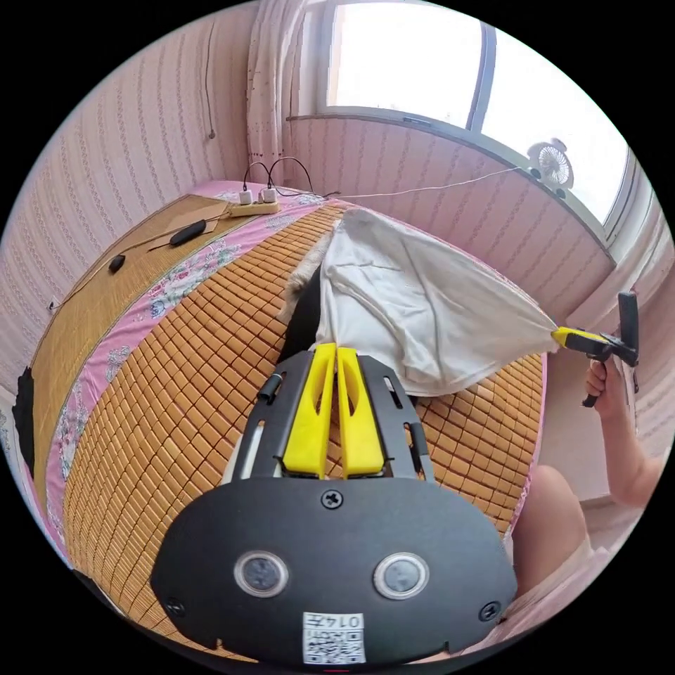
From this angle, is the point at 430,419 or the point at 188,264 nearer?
the point at 430,419

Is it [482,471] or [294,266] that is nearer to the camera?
[482,471]

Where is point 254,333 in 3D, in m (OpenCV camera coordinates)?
(-0.171, -0.022, 0.382)

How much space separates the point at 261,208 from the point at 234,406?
2.412 ft

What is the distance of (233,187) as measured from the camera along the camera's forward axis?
2.874ft

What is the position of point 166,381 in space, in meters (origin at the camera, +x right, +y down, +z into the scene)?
(-0.355, 0.076, 0.313)

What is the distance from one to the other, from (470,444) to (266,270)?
60.5 cm

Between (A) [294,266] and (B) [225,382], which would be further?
(A) [294,266]

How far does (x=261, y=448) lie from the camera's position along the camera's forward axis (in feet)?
0.21

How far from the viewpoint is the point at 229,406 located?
0.31 meters

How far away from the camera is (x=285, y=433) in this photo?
6.9 cm

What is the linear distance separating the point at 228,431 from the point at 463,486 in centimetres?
42.0

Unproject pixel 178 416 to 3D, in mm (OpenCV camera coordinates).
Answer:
(-300, 134, 284)

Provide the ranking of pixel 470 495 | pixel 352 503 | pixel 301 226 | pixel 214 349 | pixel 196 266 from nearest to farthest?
pixel 352 503 → pixel 470 495 → pixel 214 349 → pixel 196 266 → pixel 301 226

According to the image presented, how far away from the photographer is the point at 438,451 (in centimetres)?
28.8

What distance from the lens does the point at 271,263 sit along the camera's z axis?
1.620 feet

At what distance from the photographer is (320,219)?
0.64 m

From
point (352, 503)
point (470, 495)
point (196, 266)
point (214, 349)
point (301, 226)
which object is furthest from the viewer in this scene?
point (301, 226)

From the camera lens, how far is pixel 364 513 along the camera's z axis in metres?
0.04

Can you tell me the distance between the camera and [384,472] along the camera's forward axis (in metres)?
0.06

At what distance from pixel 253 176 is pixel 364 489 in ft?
6.15

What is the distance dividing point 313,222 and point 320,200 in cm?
23.4

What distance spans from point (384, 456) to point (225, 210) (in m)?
1.05
